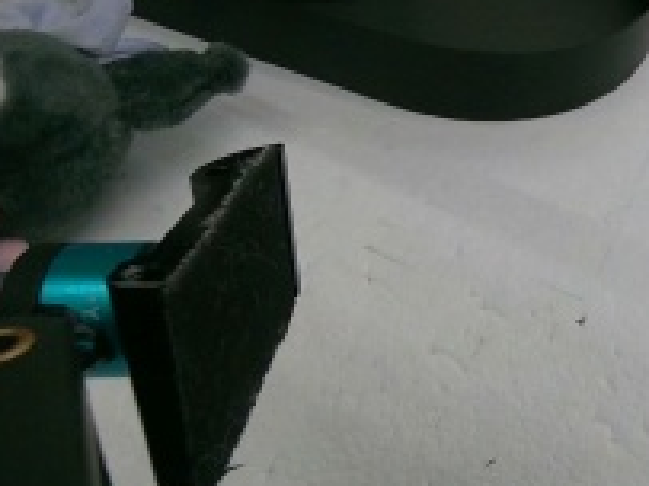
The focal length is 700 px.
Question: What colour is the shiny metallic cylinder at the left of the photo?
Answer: The shiny metallic cylinder is teal.

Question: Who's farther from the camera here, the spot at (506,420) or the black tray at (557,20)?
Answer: The black tray at (557,20)

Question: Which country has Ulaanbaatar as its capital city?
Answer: Ulaanbaatar is the capital city of Mongolia.

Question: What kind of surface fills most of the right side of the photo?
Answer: A pale, slightly wrinkled surface

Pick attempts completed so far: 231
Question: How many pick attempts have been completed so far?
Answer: So far, 231 pick attempts have been completed.

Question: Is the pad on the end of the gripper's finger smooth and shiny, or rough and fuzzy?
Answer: Rough and fuzzy

